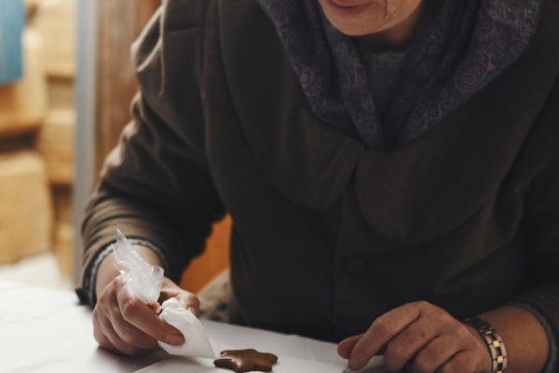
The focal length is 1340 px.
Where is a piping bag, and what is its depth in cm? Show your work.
Position in the image: (149, 295)
Edges: (116, 229), (210, 358)
Apparent size = sqrt((210 - 116)^2 + (358 - 229)^2) = 160 px
Real size ≈ 16.5 cm
Depth = focal length * real size / apparent size = 1340 * 16.5 / 160 = 138.2 cm
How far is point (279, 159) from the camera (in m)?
1.642
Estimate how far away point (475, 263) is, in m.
1.585
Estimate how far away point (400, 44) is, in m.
1.604
